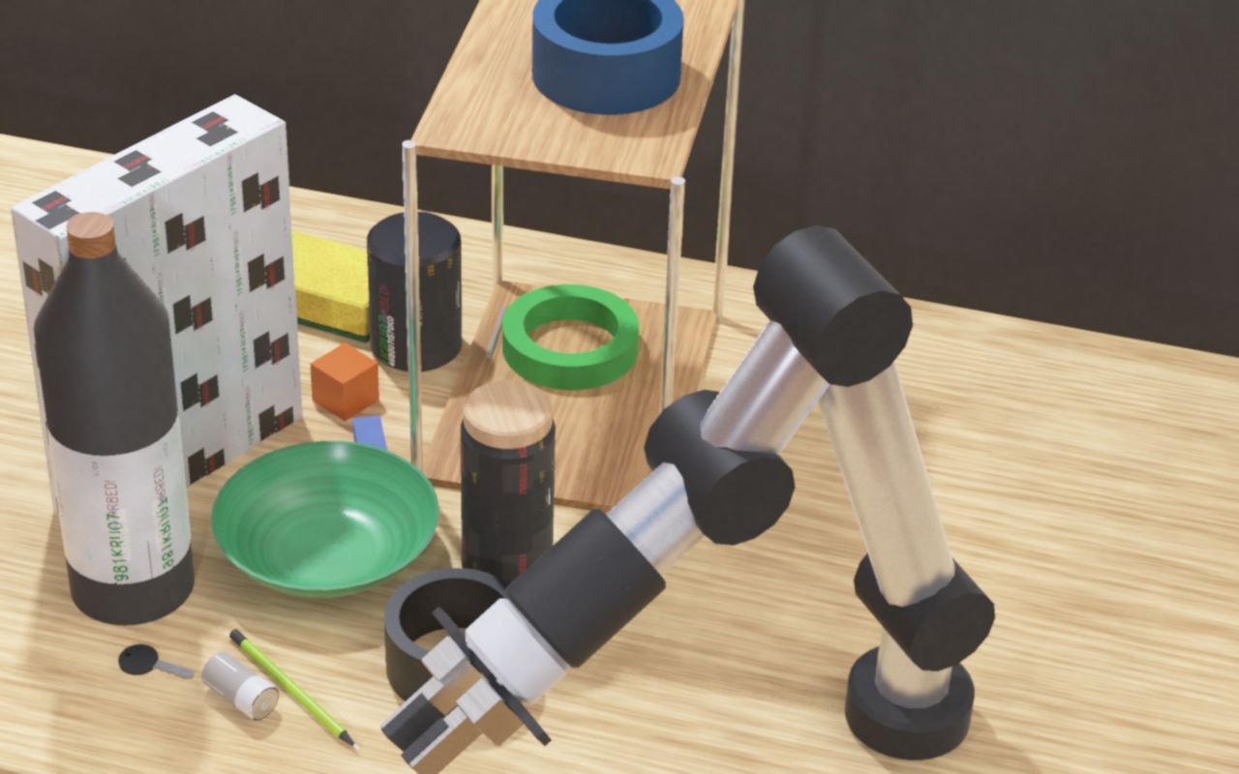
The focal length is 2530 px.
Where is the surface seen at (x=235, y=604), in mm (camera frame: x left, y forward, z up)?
(273, 1798, -154)

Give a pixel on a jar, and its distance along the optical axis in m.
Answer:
(506, 478), 1.739 m

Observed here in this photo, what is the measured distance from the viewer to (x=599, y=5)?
1806 mm

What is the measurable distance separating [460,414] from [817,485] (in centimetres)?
28.2

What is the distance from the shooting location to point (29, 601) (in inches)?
70.62

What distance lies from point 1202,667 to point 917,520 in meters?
0.33

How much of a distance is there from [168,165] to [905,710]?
0.62 metres

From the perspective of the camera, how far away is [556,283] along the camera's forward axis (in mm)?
2115

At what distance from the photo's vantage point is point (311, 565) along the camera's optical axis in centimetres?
182.6

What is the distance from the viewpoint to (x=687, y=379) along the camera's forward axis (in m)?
2.01

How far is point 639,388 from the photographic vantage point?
2.00 m

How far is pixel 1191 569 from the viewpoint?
6.098ft

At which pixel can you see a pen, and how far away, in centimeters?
(291, 687), 172.5 centimeters

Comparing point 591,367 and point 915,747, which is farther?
point 591,367

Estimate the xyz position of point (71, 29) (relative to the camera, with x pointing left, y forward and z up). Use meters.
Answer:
(0.510, 2.356, 0.333)

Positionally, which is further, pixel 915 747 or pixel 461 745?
pixel 915 747

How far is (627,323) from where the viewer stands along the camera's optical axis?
2.02 meters

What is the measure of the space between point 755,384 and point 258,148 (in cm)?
49.2

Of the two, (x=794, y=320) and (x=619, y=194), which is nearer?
(x=794, y=320)
